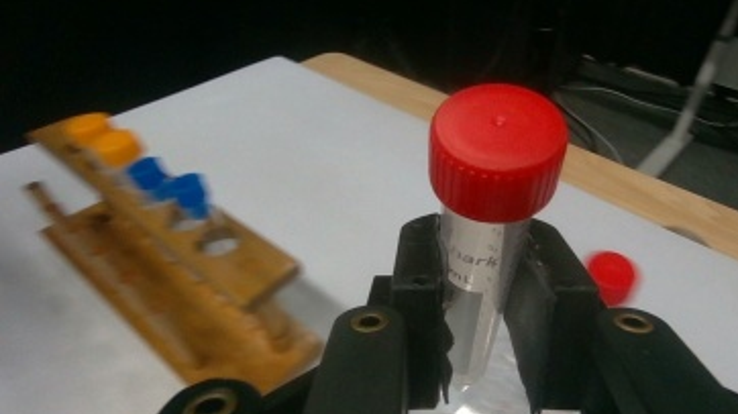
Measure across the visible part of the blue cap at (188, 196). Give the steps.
Real span: about 2.3 cm
Opposite edges: (183, 174), (194, 220)
Span in pixels = sqrt((194 - 183)^2 + (220 - 174)^2) = 47 px
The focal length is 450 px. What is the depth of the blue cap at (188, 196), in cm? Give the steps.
Depth = focal length * real span / span in pixels = 450 * 2.3 / 47 = 22.0 cm
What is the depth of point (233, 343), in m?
0.270
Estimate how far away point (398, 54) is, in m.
1.592
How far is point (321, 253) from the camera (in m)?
0.346
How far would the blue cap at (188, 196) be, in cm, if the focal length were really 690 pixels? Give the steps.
Depth = focal length * real span / span in pixels = 690 * 2.3 / 47 = 33.8 cm
